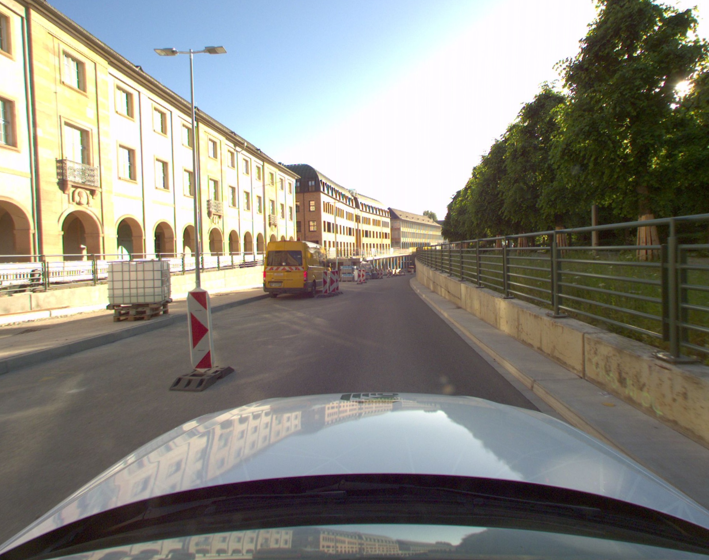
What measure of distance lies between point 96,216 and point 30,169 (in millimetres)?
3893

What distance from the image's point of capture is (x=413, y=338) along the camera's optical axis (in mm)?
7031

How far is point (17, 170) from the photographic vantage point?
52.2 feet

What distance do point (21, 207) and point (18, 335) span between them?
11.9 meters

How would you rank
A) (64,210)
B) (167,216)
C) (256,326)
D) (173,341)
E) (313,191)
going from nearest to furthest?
(173,341) → (256,326) → (64,210) → (167,216) → (313,191)

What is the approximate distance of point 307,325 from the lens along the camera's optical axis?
8.70 meters

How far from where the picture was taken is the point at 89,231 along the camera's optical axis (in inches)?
799

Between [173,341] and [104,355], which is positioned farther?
[173,341]

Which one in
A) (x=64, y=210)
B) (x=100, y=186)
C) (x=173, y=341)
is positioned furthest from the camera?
(x=100, y=186)

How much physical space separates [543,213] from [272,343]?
701 inches

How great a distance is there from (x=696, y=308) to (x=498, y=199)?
2484cm

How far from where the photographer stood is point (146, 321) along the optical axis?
8.76 meters

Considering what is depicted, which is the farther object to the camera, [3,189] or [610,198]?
[3,189]

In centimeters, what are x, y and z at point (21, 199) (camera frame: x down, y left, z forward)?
(-359, 1486, 1615)

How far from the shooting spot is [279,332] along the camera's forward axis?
25.7 ft

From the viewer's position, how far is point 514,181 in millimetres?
19386

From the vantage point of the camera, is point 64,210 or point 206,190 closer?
point 64,210

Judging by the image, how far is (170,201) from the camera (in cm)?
2686

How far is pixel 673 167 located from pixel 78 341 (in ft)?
58.5

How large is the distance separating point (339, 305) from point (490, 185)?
18.0 meters

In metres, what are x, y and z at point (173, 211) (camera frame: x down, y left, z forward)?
(-5.20, 13.71, 27.21)

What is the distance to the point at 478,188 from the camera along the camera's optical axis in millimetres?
31303

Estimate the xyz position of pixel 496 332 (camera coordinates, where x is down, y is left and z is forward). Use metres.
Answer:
(0.97, -2.68, 6.63)
